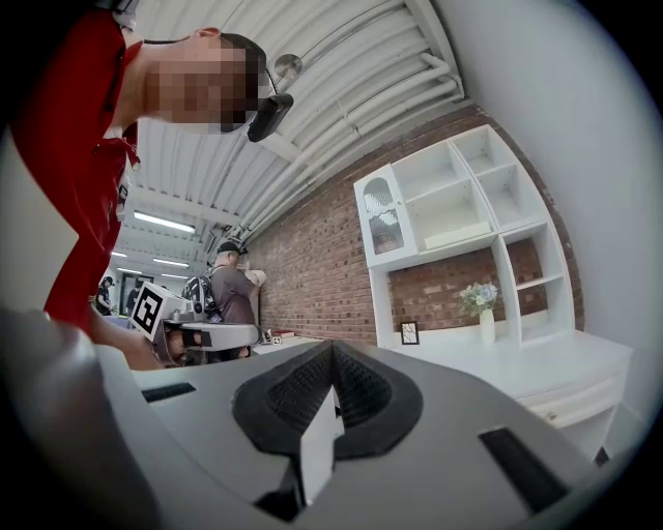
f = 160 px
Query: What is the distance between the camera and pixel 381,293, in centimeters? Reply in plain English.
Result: The z-distance from the camera to pixel 381,293 is 95.0cm.
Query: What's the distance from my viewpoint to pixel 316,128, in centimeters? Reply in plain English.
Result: Looking through the camera, pixel 316,128 is about 142.3cm away.
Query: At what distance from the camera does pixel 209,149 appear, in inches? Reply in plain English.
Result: Pixel 209,149 is at a depth of 55.3in.
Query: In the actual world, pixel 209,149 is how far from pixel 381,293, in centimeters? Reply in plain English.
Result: Measured in 3D, the distance from pixel 209,149 to pixel 381,293 is 251.3cm.
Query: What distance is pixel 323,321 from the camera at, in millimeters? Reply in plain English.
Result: From the lens, pixel 323,321 is about 1501mm away.
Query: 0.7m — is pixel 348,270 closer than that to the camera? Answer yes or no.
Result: No.
